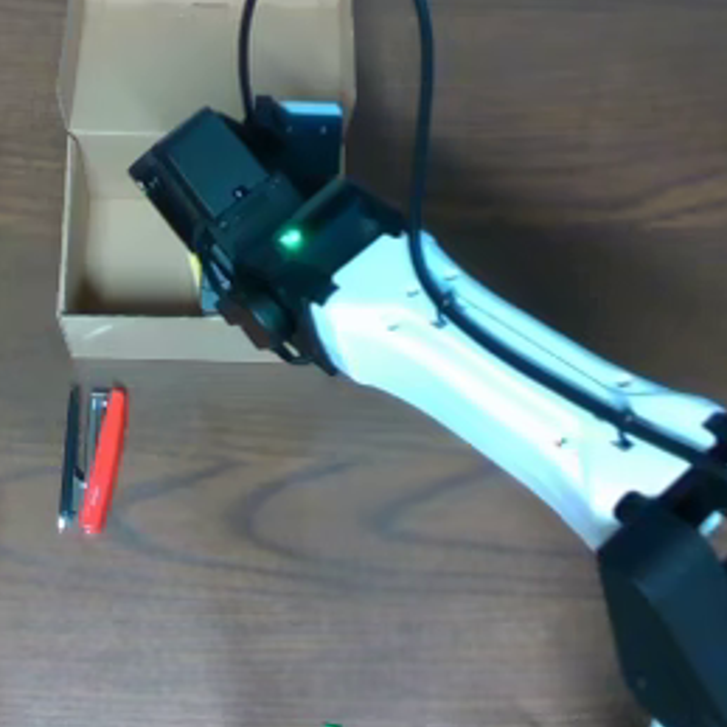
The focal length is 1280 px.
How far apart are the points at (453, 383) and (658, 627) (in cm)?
12.5
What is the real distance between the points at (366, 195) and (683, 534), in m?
0.226
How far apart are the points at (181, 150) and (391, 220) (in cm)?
11.9
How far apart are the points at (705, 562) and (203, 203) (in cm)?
30.6
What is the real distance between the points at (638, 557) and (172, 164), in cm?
30.9
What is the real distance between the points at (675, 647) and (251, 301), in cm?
24.1
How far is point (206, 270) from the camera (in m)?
0.774
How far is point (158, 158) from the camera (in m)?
0.658
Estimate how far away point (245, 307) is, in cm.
59.5
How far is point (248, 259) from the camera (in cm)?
59.7
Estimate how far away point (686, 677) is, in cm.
45.2
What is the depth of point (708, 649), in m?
0.439
